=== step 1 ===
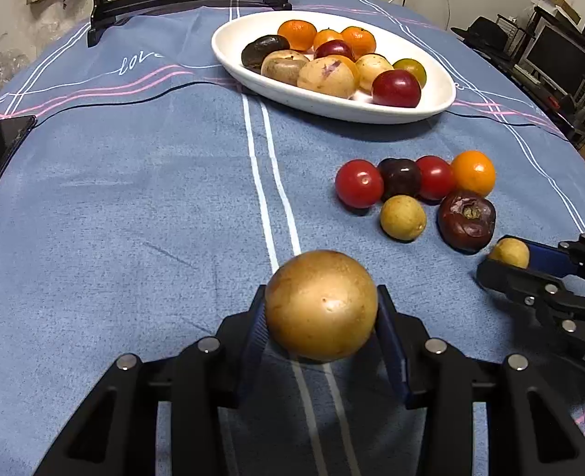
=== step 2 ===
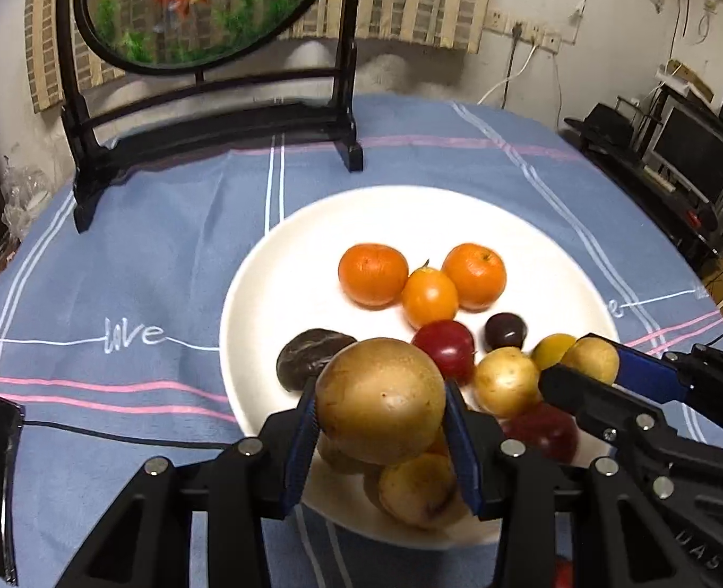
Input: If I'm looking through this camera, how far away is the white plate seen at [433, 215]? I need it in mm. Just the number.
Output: 259
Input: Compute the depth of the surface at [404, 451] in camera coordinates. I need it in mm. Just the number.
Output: 96
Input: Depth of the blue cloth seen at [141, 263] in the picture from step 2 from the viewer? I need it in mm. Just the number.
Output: 228
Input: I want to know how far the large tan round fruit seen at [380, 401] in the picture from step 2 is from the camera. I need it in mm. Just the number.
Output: 95
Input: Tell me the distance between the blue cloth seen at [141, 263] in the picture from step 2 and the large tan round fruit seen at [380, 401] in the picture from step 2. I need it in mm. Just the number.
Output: 240
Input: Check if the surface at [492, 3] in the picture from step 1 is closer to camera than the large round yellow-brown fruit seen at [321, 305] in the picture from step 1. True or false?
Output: False.
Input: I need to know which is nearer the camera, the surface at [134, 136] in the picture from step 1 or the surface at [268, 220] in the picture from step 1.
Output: surface at [268, 220] in the picture from step 1
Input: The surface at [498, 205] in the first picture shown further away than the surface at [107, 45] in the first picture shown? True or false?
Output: False.
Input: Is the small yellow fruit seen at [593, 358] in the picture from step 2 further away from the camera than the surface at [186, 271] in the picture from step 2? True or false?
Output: False.
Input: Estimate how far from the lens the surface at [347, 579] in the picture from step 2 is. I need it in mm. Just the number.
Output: 111
